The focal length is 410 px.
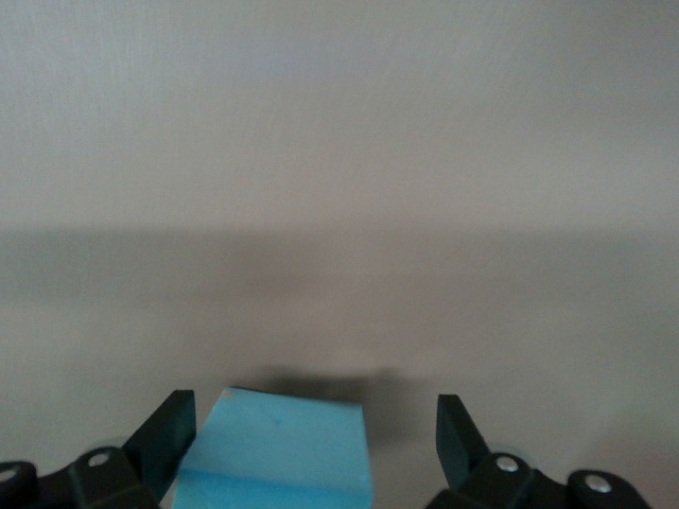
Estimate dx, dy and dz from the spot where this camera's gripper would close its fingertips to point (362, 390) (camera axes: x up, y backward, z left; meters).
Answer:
(0.002, -0.024, -0.019)

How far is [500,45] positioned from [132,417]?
8.72 inches

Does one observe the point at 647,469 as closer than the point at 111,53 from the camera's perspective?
No

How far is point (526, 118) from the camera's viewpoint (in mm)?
159

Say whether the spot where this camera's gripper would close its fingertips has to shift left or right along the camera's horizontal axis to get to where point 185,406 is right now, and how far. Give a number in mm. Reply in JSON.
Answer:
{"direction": "left", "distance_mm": 44}

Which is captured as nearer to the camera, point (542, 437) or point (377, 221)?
point (377, 221)

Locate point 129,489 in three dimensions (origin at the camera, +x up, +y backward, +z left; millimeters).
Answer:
(-49, -86, 45)

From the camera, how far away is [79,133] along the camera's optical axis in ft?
0.510

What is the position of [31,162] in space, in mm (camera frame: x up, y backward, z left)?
(37, -158, 121)

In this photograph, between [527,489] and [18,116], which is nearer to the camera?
[527,489]

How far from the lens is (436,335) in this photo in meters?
0.182

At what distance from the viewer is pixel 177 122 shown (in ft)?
0.510

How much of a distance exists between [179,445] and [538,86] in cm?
18.2

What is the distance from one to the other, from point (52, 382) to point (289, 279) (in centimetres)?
11.8

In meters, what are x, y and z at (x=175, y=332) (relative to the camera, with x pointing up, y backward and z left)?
(-0.032, -0.178, 0.073)

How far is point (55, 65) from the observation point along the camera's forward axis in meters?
0.149

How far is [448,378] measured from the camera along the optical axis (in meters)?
0.188

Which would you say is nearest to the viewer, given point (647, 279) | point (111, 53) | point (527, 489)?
point (527, 489)

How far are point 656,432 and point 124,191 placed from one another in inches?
10.51

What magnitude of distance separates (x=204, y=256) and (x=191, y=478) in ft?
0.273

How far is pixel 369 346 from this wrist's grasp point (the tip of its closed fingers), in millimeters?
37

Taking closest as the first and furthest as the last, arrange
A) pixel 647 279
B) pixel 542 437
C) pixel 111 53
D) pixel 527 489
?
pixel 527 489 → pixel 111 53 → pixel 647 279 → pixel 542 437

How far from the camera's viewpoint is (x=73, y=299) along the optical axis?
173mm

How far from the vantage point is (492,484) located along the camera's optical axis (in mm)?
97

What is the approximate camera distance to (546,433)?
19.8cm

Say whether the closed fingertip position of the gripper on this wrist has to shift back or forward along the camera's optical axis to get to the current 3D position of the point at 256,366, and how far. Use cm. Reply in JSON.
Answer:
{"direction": "forward", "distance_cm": 2.0}

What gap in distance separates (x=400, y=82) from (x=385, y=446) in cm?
16.3
